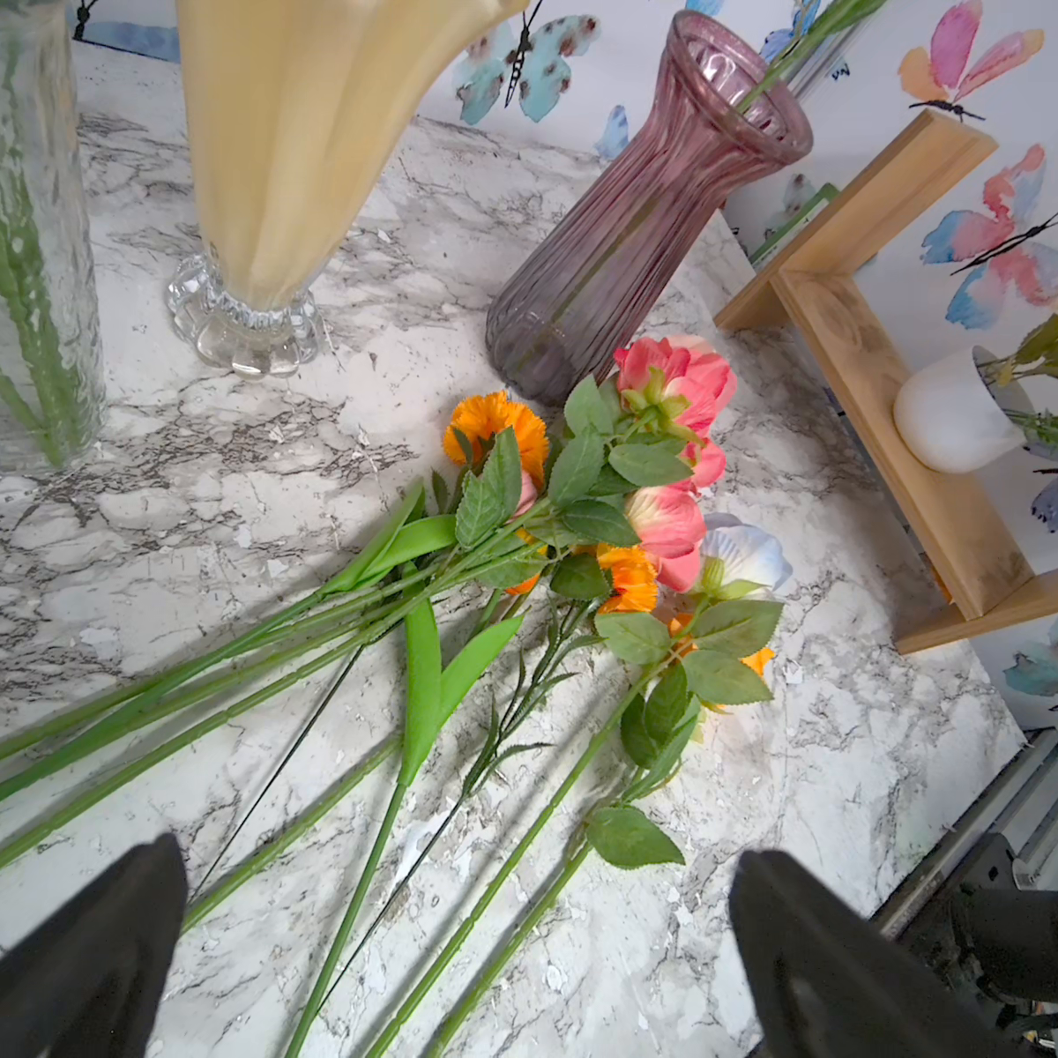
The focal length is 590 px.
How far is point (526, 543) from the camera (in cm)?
35.5
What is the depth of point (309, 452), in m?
0.364
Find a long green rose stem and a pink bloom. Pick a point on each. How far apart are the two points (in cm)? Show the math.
Long green rose stem: at (609, 729), depth ≈ 36.5 cm
Pink bloom: at (662, 512), depth ≈ 36.6 cm
Offset in the image plane ≈ 12.9 cm
Depth offset = 36.6 − 36.5 = 0.1 cm
Total distance = √(offset in the image plane² + depth offset²) = √(12.9² + 0.1²) = 12.9 cm
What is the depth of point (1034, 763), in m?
0.567
